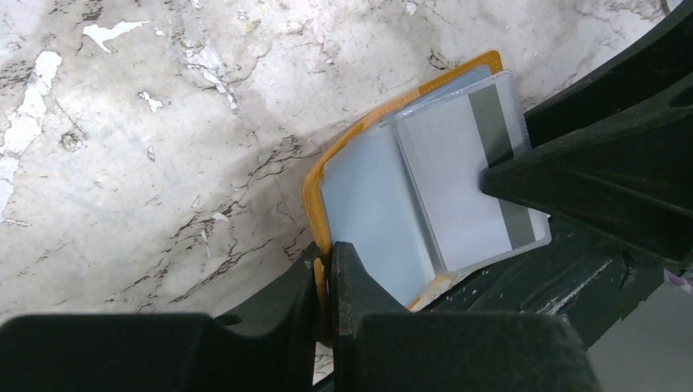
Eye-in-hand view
> Depth-wise, the spot at (492, 297) or the spot at (667, 287): which comes first?
spot at (492, 297)
> delta depth the spot at (252, 236) vs the spot at (29, 92)? (Unit: inches) Leave out the unit.
1.6
> Which is nearer to the camera, would you say: the spot at (634, 339) or the spot at (556, 266)?
spot at (556, 266)
> What's the distance to the spot at (218, 69) from the camera position? (Unit: inches) Leave out the unit.
5.8
> How much is the distance from the spot at (29, 92) to the spot at (492, 297)? (Unit: inches) Leave out the unit.
9.9
